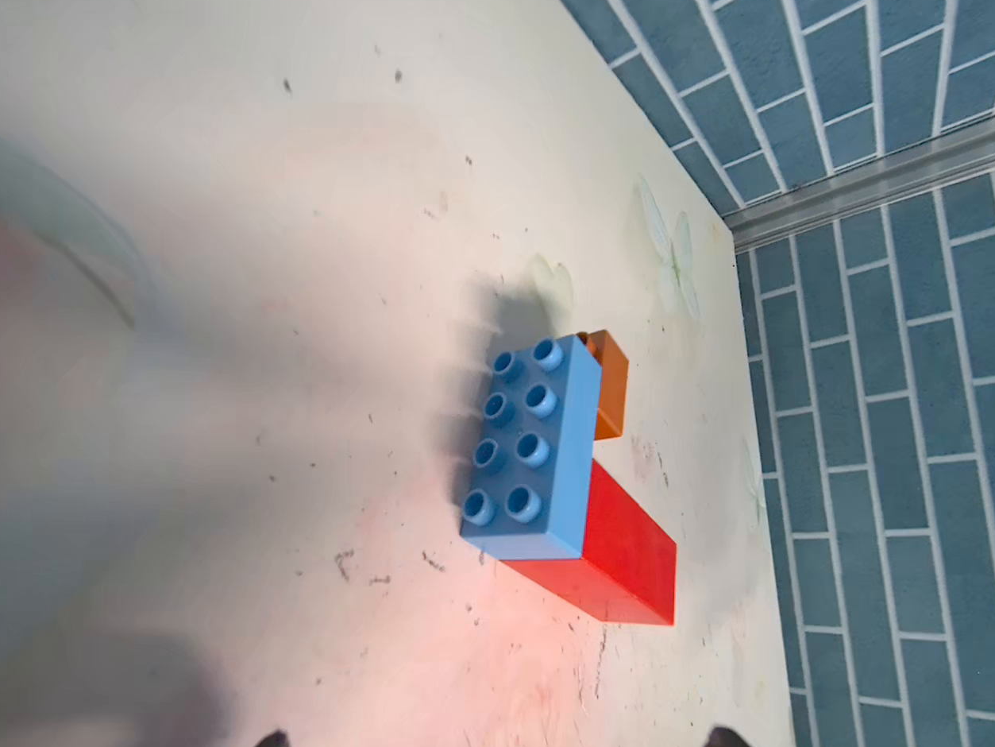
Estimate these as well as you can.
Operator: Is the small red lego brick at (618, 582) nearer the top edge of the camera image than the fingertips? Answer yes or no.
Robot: yes
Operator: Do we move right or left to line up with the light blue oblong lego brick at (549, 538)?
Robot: right
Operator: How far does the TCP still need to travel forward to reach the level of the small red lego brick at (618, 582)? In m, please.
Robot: 0.069
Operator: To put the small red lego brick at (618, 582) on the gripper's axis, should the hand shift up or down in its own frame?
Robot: down
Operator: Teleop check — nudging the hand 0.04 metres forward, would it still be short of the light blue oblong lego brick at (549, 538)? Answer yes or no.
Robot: yes
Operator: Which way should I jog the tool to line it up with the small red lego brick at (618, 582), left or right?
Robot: right
